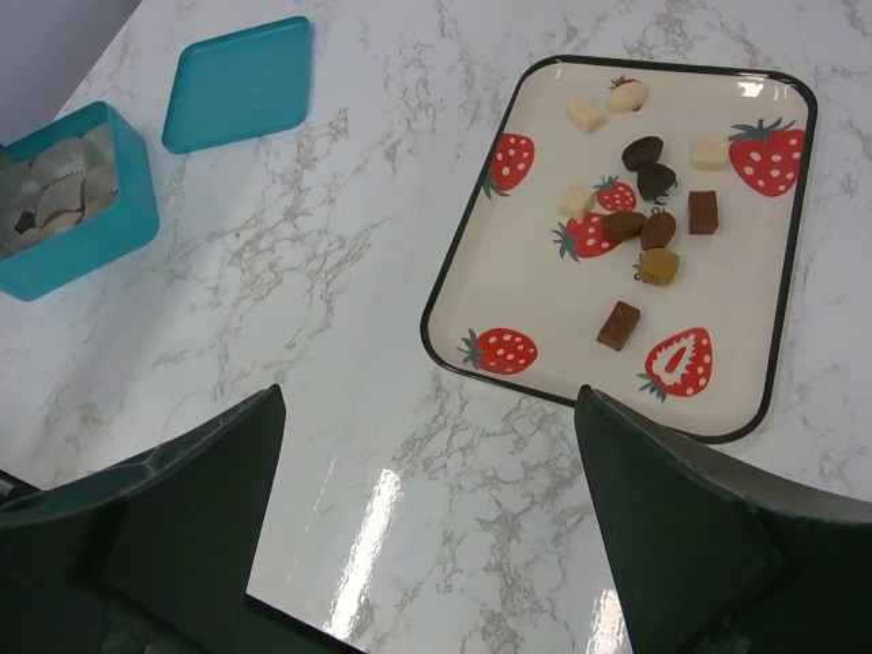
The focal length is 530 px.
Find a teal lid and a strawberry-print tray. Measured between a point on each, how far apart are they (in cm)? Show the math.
Teal lid: at (240, 82), depth ≈ 65.9 cm
Strawberry-print tray: at (545, 294), depth ≈ 45.1 cm
Gap across the image ≈ 43.6 cm
Depth gap = 65.9 − 45.1 = 20.8 cm
Straight-line distance = √(gap across the image² + depth gap²) = √(43.6² + 20.8²) = 48.3 cm
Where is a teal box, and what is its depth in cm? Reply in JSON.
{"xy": [76, 230], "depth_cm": 53.4}
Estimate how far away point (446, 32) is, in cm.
61.6
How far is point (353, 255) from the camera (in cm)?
51.6
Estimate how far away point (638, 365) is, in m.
0.410
